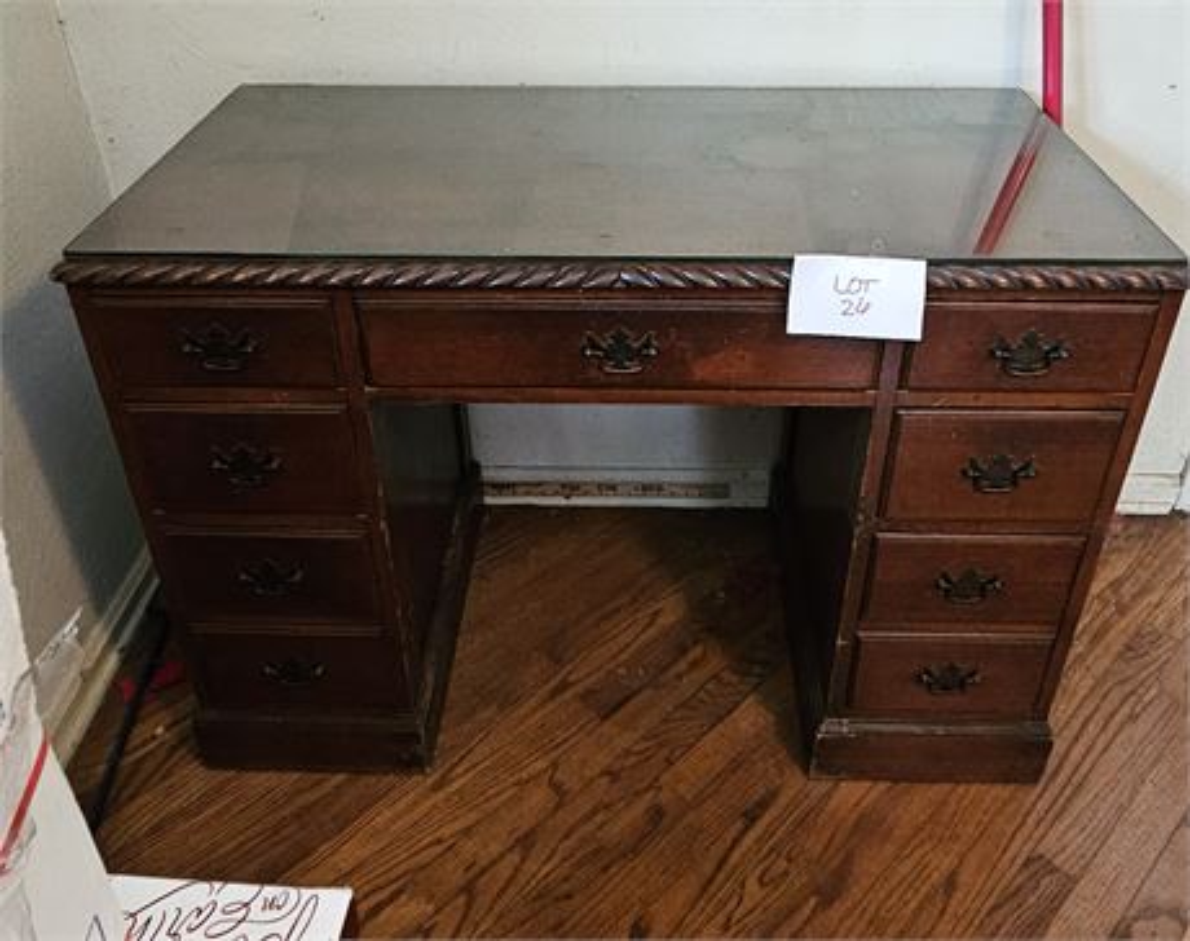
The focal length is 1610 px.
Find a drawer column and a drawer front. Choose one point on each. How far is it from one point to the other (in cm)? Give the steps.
Drawer column: at (981, 533), depth: about 176.9 cm
Drawer front: at (598, 347), depth: about 165.0 cm
Gap across the image: about 46.3 cm
Depth gap = 176.9 - 165.0 = 11.9 cm
Straight-line distance = sqrt(gap across the image^2 + depth gap^2) = sqrt(46.3^2 + 11.9^2) = 47.8 cm
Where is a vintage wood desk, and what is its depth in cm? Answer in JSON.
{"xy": [624, 298], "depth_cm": 161.7}
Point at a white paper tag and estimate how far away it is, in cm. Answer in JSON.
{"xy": [857, 296], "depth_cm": 158.3}
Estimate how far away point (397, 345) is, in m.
1.66
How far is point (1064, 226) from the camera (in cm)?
164.8
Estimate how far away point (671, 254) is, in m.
1.60
